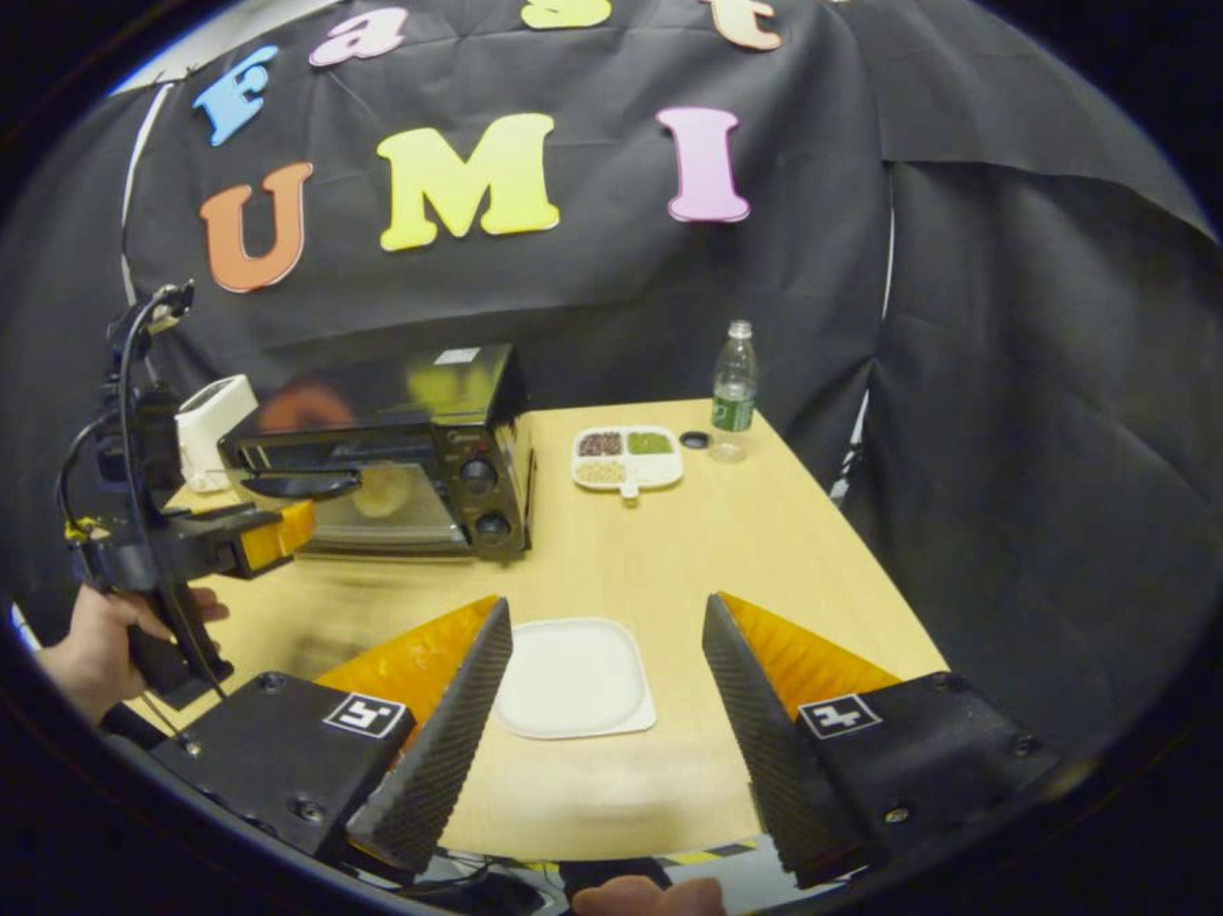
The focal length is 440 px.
**Question:** Does the white plate at pixel [653, 468] fit in 300 mm of space side to side? Write 1 for yes and 0 for no.
**Answer:** 1

**Question:** Tell me the distance from the viewpoint to the white plate at pixel [653, 468].
**Answer:** 592 mm

